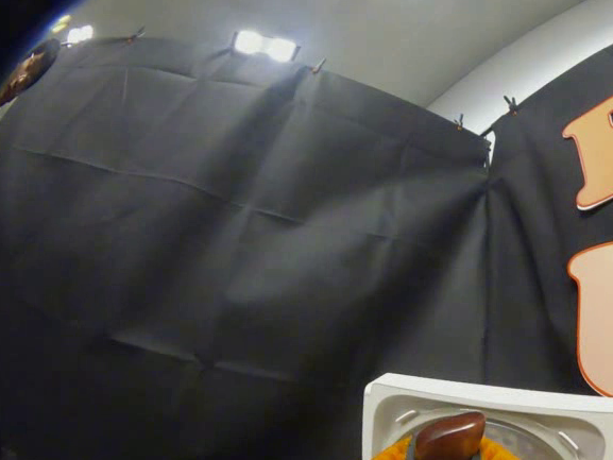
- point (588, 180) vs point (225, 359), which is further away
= point (225, 359)
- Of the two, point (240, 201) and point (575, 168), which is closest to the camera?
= point (575, 168)
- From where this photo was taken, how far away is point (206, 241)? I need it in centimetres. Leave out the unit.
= 72.3
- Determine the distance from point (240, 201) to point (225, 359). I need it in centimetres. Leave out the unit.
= 38.4
